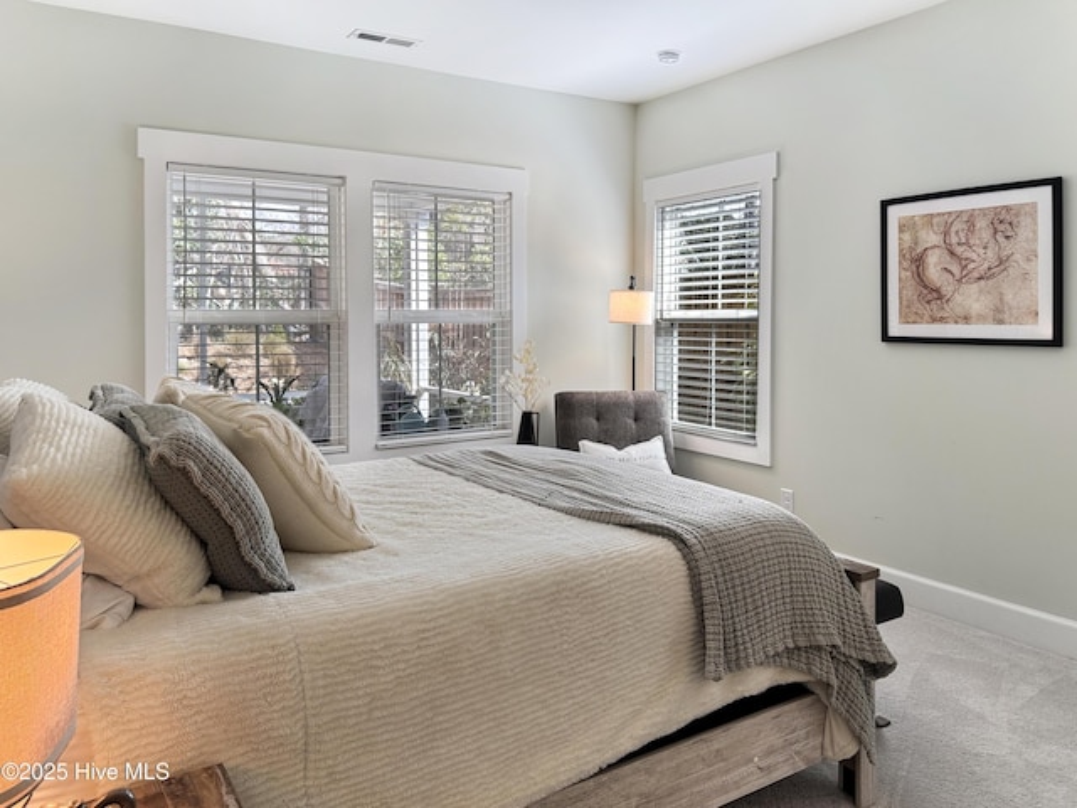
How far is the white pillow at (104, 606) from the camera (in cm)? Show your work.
Endpoints: (91, 575), (91, 630)
True size ≈ 9.5 cm
Size in pixels = 630 - 575 = 55 px
Focal length ≈ 830 px
Depth = focal length * true size / size in pixels = 830 * 9.5 / 55 = 143.4 cm
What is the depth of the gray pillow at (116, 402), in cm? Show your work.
Endpoints: (88, 395), (145, 402)
True size ≈ 14.6 cm
Size in pixels = sqrt((145 - 88)^2 + (402 - 395)^2) = 57 px
Depth = focal length * true size / size in pixels = 830 * 14.6 / 57 = 212.6 cm
